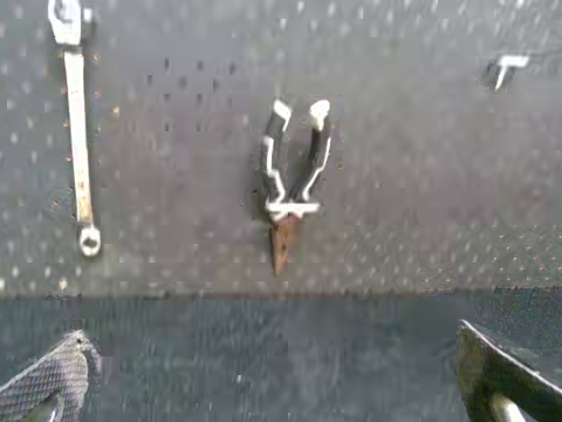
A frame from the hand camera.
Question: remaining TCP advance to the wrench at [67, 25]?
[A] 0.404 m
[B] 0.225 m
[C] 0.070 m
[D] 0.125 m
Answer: B

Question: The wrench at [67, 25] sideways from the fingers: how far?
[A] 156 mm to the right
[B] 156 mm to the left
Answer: B

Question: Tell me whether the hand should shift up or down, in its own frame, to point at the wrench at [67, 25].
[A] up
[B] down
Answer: A

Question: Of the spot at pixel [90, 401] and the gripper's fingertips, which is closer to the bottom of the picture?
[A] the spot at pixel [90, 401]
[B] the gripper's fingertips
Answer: A

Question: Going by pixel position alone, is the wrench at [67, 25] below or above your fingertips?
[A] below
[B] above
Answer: B

